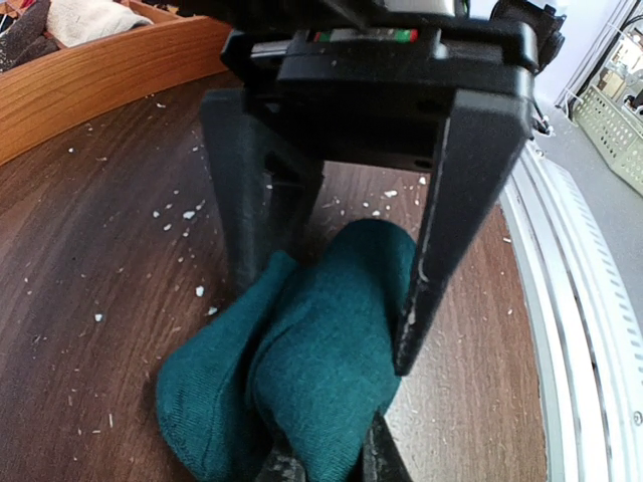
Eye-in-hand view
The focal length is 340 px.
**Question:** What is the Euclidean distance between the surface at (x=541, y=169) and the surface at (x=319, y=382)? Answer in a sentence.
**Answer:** Measured in 3D, the distance from the surface at (x=541, y=169) to the surface at (x=319, y=382) is 0.321 m.

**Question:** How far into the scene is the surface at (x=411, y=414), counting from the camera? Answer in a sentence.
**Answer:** The surface at (x=411, y=414) has a depth from the camera of 0.116 m.

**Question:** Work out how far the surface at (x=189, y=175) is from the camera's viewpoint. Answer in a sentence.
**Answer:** From the viewpoint of this photo, the surface at (x=189, y=175) is 0.158 m away.

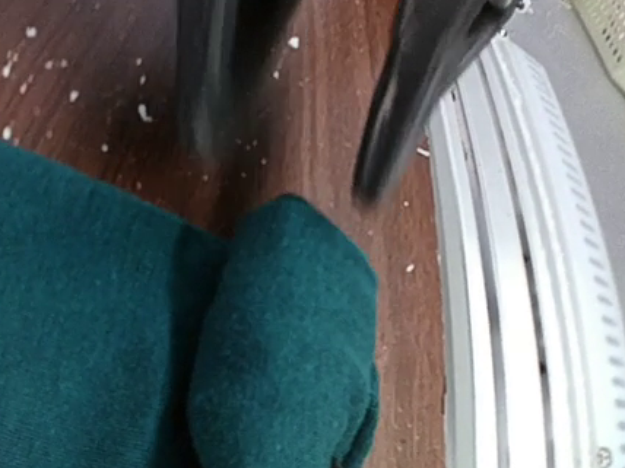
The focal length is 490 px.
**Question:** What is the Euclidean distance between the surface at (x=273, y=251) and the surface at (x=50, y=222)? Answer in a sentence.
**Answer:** Measured in 3D, the distance from the surface at (x=273, y=251) to the surface at (x=50, y=222) is 0.052 m.

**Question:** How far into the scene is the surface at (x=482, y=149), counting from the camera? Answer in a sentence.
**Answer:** The surface at (x=482, y=149) has a depth from the camera of 0.224 m.

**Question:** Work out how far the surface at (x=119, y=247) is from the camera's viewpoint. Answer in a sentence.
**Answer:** From the viewpoint of this photo, the surface at (x=119, y=247) is 0.106 m away.

